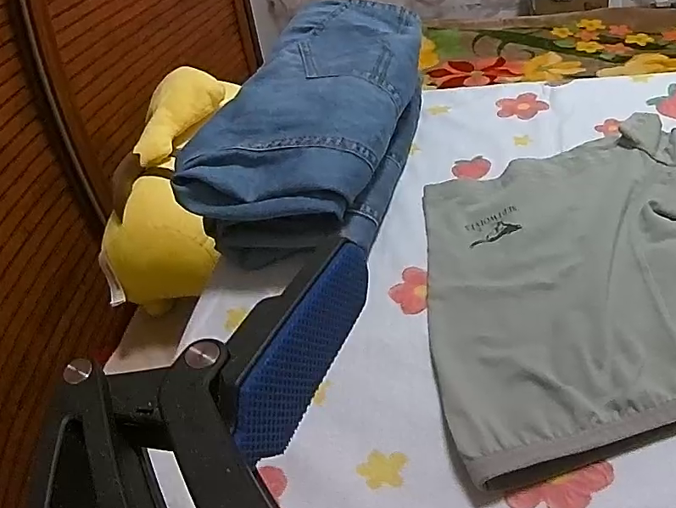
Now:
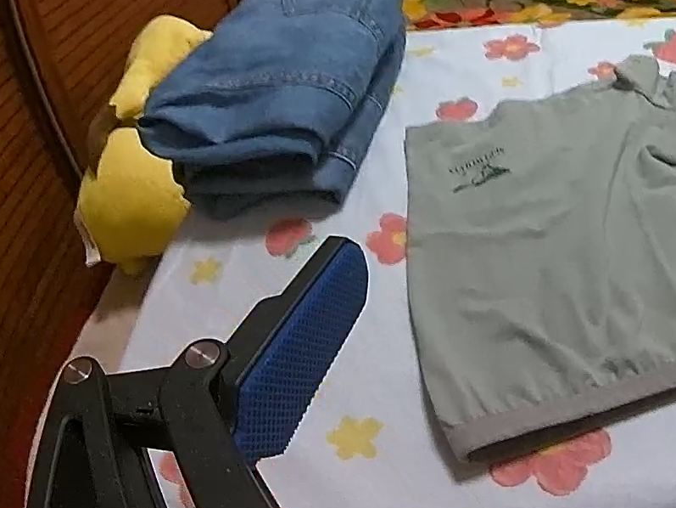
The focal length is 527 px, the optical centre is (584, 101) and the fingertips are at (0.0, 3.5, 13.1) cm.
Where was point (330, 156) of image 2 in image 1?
[354, 214]
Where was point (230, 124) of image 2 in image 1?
[259, 184]
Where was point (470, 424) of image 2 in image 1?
[487, 457]
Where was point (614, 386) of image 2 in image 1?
[617, 423]
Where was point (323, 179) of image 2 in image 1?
[348, 235]
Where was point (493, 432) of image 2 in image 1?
[507, 464]
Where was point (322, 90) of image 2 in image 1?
[346, 154]
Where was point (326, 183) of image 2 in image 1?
[352, 239]
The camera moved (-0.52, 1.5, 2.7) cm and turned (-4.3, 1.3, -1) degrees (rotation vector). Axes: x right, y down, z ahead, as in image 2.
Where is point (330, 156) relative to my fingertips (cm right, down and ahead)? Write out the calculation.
Match in image 1: (354, 214)
Lens distortion: too large to triangulate
Estimated depth ≈ 31.0 cm
Right of the camera ≈ -16.4 cm
Down from the camera ≈ 3.6 cm
Offset = (right, down, depth) - fingertips = (-16.4, 3.6, 31.0) - (0.0, 3.5, 13.1) = (-16.4, 0.1, 17.9) cm
Would the fingertips close on that exact spot? no
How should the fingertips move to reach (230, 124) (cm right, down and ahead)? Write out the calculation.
Match in image 1: (259, 184)
Lens distortion: too large to triangulate
Estimated depth ≈ 27.7 cm
Right of the camera ≈ -22.3 cm
Down from the camera ≈ 1.5 cm
Offset = (right, down, depth) - fingertips = (-22.3, 1.5, 27.7) - (0.0, 3.5, 13.1) = (-22.3, -2.0, 14.6) cm
Would the fingertips close on that exact spot? no
